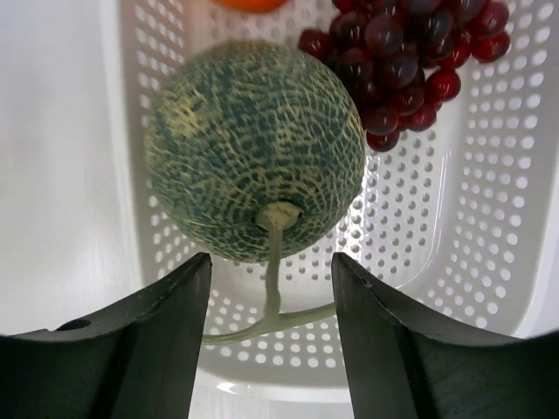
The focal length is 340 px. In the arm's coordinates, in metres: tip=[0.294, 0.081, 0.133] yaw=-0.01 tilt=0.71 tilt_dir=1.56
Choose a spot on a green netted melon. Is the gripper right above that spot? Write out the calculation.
Green netted melon: pixel (254, 148)
Spot straight below the gripper: (271, 253)
Offset right in the image: about -0.007 m
Offset up in the image: about 0.047 m
Image right, in the arm's axes = (cos(yaw), sin(yaw)) = (cos(-0.01), sin(-0.01)) = (1.000, -0.010)
Image up, in the arm's axes = (-sin(yaw), cos(yaw)) = (0.010, 1.000)
Move = offset right * image right + offset up * image up = -0.007 * (1.000, -0.010) + 0.047 * (0.010, 1.000) = (-0.007, 0.047) m
New position = tip + move = (0.294, 0.081) + (-0.007, 0.047) = (0.287, 0.128) m
Distance to move = sqrt((-0.007)^2 + 0.047^2) = 0.048 m
Lined up (within 0.02 m)? 0.048 >= 0.02, so no
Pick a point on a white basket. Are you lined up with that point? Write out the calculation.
White basket: pixel (489, 217)
Spot straight below the gripper: (271, 253)
Offset right in the image: about 0.144 m
Offset up in the image: about 0.004 m
Image right, in the arm's axes = (cos(yaw), sin(yaw)) = (cos(-0.01), sin(-0.01)) = (1.000, -0.010)
Image up, in the arm's axes = (-sin(yaw), cos(yaw)) = (0.010, 1.000)
Move = offset right * image right + offset up * image up = 0.144 * (1.000, -0.010) + 0.004 * (0.010, 1.000) = (0.144, 0.003) m
New position = tip + move = (0.294, 0.081) + (0.144, 0.003) = (0.438, 0.084) m
Distance to move = sqrt(0.144^2 + 0.003^2) = 0.144 m
Lined up (within 0.02 m)? 0.144 >= 0.02, so no
